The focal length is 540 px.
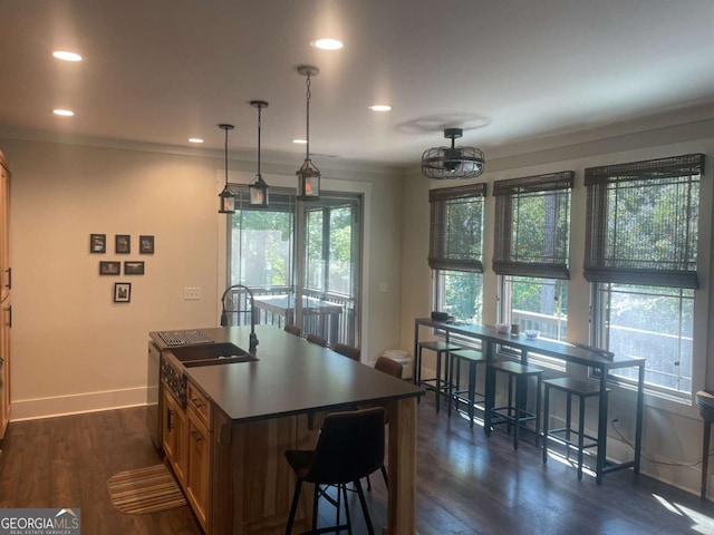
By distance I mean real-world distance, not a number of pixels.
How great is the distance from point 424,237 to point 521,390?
2.22 m

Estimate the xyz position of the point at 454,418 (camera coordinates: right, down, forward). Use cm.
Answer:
(90, 140, 495)

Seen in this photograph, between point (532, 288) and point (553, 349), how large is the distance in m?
0.94

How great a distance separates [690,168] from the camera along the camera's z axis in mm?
3574

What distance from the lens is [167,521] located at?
3.04 meters

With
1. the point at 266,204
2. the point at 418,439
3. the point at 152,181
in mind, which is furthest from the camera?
the point at 152,181

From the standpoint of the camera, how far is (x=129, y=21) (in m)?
2.28

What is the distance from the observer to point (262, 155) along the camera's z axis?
564 cm

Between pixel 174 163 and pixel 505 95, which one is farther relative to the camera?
pixel 174 163

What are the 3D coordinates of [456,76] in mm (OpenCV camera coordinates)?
(552, -1058, 2965)

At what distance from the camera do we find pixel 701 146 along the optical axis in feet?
11.6

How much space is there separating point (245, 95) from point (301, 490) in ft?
7.78

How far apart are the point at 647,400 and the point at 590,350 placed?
1.64 ft

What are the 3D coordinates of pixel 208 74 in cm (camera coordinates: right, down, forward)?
(-82, -107, 296)

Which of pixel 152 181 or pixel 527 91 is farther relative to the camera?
pixel 152 181

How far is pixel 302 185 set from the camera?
119 inches

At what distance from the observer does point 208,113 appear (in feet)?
12.6

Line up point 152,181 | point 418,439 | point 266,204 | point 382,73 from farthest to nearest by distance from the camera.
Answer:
point 152,181 → point 418,439 → point 266,204 → point 382,73

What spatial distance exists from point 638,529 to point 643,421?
100 cm

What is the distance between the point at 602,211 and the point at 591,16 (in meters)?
2.26

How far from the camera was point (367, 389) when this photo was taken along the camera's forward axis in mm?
2635

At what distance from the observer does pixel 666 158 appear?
3.72 metres

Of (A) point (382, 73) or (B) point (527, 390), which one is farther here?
(B) point (527, 390)
